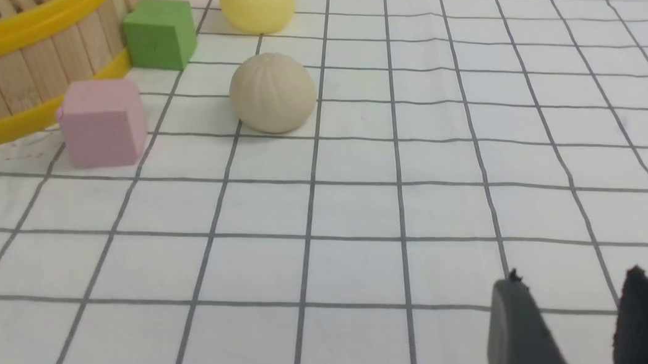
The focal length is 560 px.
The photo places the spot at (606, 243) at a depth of 27.6 centimetres.
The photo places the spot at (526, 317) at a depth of 9.1 centimetres.
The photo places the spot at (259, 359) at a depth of 23.3 centimetres.
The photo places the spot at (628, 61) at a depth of 40.3 centimetres.
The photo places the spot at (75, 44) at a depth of 34.1 centimetres.
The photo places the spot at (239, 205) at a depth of 29.9 centimetres.
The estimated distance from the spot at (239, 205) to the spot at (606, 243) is 18.9 centimetres.
